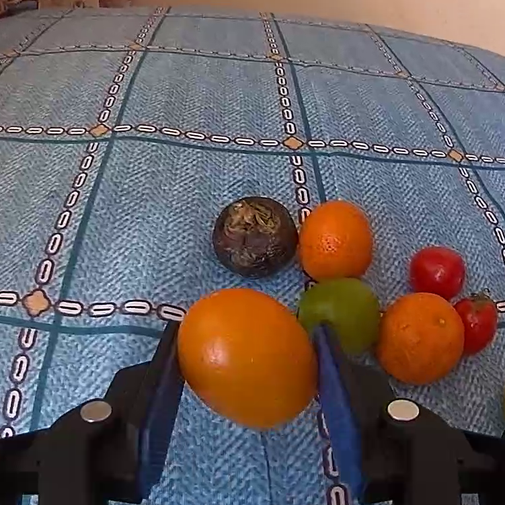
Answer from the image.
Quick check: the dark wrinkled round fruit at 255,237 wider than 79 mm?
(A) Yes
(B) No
B

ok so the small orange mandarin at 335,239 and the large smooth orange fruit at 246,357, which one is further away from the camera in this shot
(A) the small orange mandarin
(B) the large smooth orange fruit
A

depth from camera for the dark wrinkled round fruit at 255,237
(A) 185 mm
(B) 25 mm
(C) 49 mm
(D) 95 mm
A

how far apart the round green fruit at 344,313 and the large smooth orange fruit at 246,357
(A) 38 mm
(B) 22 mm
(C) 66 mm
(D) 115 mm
C

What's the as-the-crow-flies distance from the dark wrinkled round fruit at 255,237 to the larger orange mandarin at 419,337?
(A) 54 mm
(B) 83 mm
B

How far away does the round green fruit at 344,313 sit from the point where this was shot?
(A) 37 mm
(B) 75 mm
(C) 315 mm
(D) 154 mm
D

